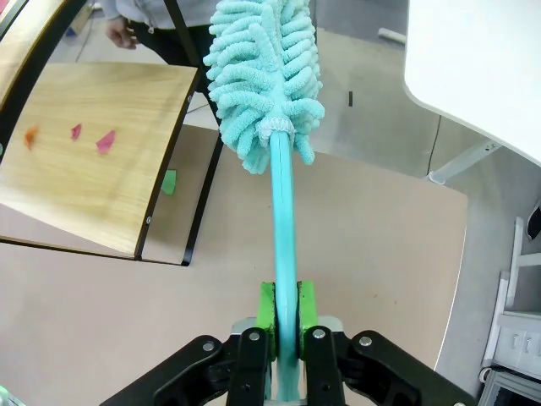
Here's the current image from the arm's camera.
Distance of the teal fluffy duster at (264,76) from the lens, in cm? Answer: approx. 14.1 cm
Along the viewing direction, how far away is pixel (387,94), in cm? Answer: approx. 141.2 cm
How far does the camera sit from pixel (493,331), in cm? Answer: approx. 113.5 cm
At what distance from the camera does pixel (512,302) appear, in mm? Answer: approx. 1143 mm
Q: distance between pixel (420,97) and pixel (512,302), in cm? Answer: approx. 136.4 cm
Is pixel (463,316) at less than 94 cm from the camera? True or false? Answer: false
